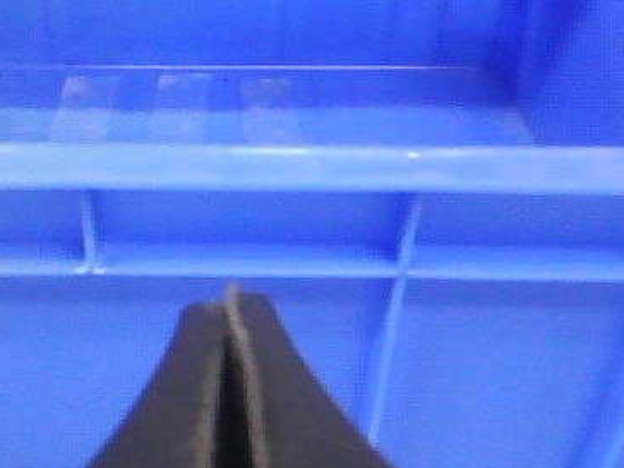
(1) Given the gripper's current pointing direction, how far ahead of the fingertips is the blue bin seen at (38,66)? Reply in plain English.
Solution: Estimated 36.3 centimeters.
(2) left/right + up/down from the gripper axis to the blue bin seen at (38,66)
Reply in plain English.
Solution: The alignment correction needed for the blue bin seen at (38,66) in the gripper frame is 10.0 centimeters left and 6.1 centimeters down.
